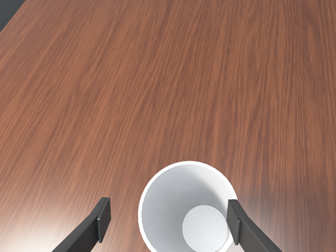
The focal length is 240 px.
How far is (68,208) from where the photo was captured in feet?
1.181

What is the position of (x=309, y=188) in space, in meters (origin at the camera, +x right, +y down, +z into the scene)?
(0.168, 0.075, 0.286)

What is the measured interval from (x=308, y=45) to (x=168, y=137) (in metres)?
0.272

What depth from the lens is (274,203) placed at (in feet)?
0.946

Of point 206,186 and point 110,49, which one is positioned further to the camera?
point 110,49

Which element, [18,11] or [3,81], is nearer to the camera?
[3,81]

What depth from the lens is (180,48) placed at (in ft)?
1.549

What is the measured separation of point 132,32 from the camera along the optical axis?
1.776ft

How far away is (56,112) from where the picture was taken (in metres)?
0.475

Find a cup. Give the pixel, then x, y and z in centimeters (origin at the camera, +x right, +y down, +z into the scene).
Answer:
(186, 209), at (2.3, 10.4, 29.9)

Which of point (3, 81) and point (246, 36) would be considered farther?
point (3, 81)

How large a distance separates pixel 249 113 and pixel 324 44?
0.172 metres

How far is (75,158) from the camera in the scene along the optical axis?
0.404 m

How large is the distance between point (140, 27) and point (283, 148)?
1.324 feet

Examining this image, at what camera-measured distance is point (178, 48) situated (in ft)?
1.554

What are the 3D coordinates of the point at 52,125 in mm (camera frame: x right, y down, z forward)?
(-222, 0, 459)

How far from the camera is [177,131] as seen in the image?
1.234 ft

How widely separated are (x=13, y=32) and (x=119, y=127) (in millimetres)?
542
